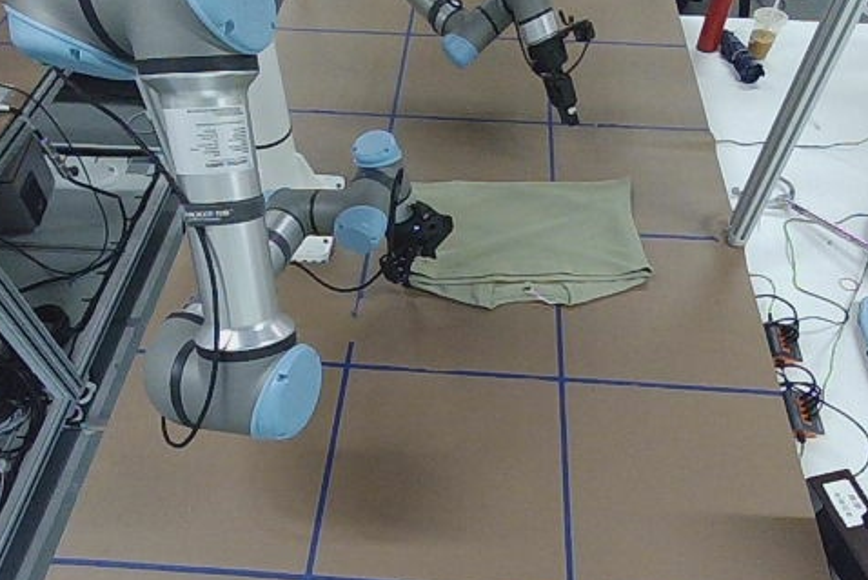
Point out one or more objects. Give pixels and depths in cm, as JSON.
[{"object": "paper coffee cup", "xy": [767, 20], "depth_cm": 200.6}, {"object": "folded dark blue umbrella", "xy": [747, 68], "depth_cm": 196.7}, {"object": "white reacher grabber stick", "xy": [781, 200], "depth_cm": 167.5}]
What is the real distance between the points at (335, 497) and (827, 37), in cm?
108.6
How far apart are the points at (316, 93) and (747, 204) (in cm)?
110.8
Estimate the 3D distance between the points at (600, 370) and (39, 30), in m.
0.964
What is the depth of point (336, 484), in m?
1.112
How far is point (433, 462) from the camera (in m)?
1.134
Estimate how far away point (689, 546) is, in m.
1.055
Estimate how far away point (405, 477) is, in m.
1.118
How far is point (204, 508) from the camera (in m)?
1.086
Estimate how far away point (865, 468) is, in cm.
124.0
